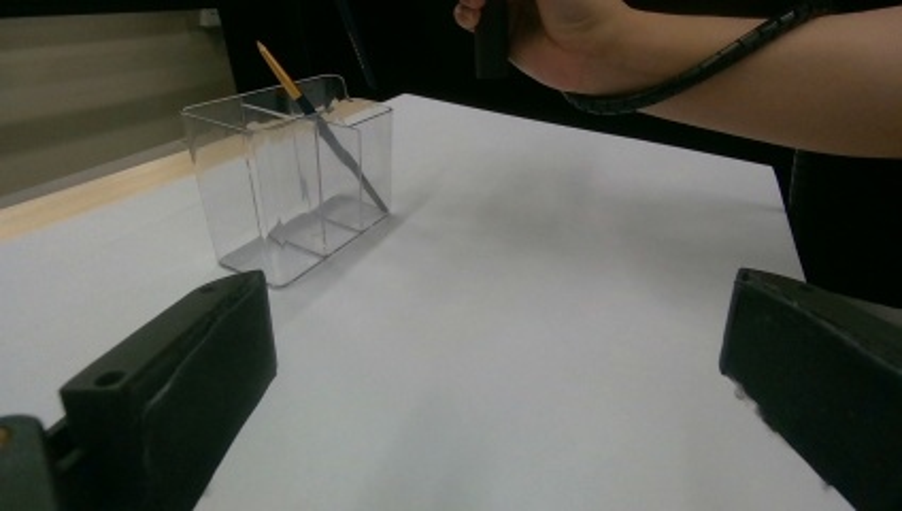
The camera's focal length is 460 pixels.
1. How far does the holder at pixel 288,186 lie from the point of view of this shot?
10.4 inches
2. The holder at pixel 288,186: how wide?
5.1 inches
